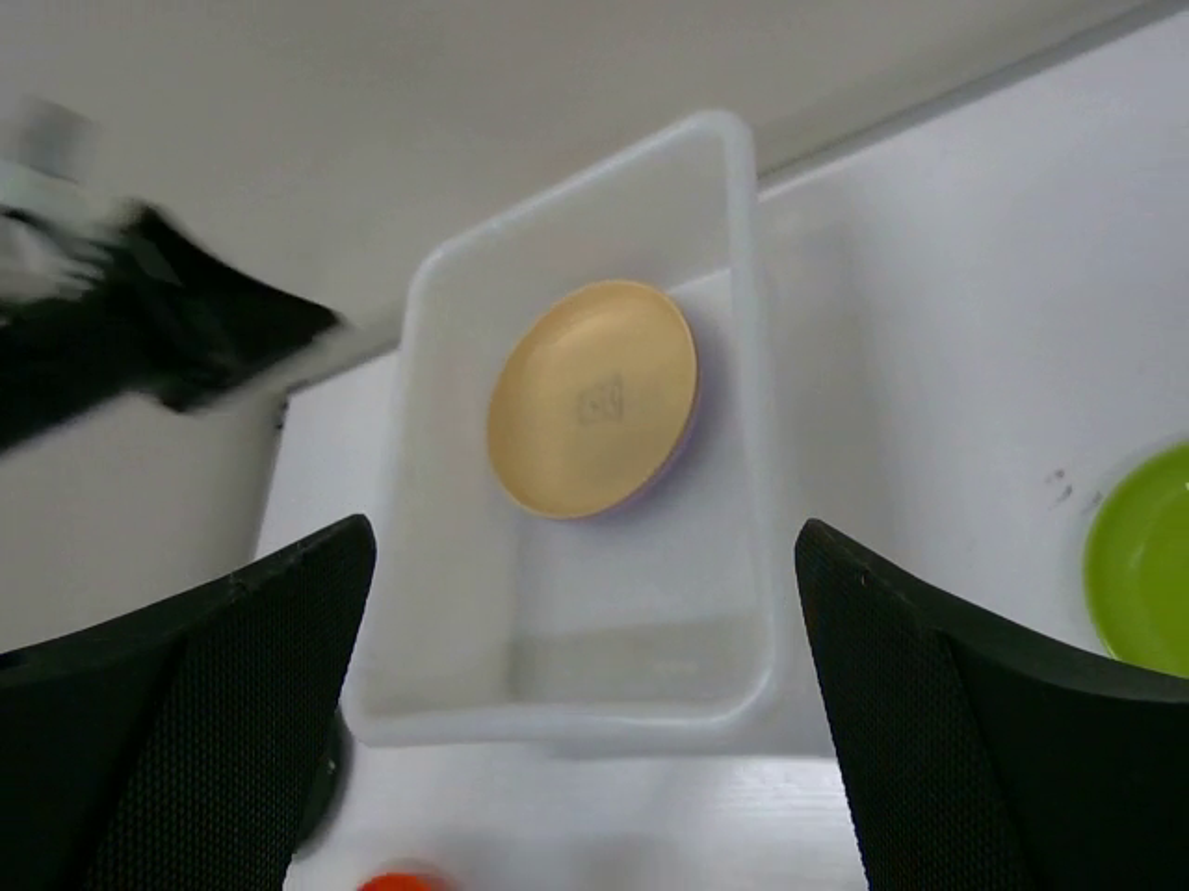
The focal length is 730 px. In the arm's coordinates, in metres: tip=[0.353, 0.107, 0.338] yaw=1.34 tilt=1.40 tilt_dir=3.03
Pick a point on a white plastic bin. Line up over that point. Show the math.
White plastic bin: pixel (628, 626)
Going straight down, the gripper lands at: (963, 711)
Gap right in the picture ≈ -0.207 m
Gap up in the picture ≈ 0.073 m
Picture right, in the arm's axes = (cos(yaw), sin(yaw)) = (cos(1.34), sin(1.34)) = (0.229, 0.973)
Picture up, in the arm's axes = (-sin(yaw), cos(yaw)) = (-0.973, 0.229)
Move = gap right × picture right + gap up × picture up = -0.207 × (0.229, 0.973) + 0.073 × (-0.973, 0.229) = (-0.118, -0.185) m
Target = tip + move = (0.353, 0.107) + (-0.118, -0.185) = (0.235, -0.078) m
Distance to move = √((-0.118)² + (-0.185)²) = 0.219 m
Lined up before the move (within 0.02 m)? 0.219 ≥ 0.02, so no
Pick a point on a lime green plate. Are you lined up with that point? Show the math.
Lime green plate: pixel (1137, 546)
Going straight down, the gripper lands at: (963, 711)
Gap right in the picture ≈ 0.098 m
Gap up in the picture ≈ 0.068 m
Picture right, in the arm's axes = (cos(yaw), sin(yaw)) = (cos(1.34), sin(1.34)) = (0.229, 0.973)
Picture up, in the arm's axes = (-sin(yaw), cos(yaw)) = (-0.973, 0.229)
Move = gap right × picture right + gap up × picture up = 0.098 × (0.229, 0.973) + 0.068 × (-0.973, 0.229) = (-0.044, 0.111) m
Target = tip + move = (0.353, 0.107) + (-0.044, 0.111) = (0.309, 0.218) m
Distance to move = √((-0.044)² + 0.111²) = 0.119 m
Lined up (within 0.02 m)? 0.119 ≥ 0.02, so no
